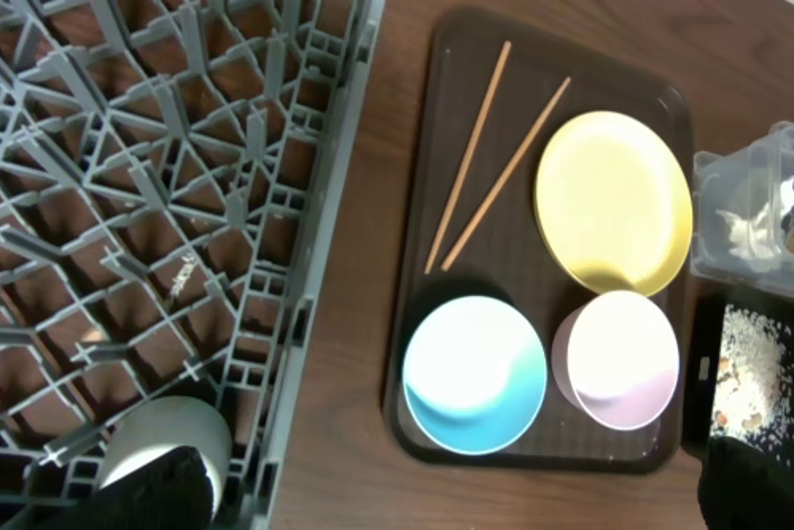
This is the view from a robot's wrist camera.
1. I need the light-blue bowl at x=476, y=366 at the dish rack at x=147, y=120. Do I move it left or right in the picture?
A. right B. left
B
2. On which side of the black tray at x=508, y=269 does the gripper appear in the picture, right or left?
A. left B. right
A
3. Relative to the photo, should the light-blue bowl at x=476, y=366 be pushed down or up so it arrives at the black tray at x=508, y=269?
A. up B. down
A
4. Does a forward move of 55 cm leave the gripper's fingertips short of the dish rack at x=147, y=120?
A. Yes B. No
B
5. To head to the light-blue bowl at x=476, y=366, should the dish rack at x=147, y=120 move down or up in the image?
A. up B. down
B
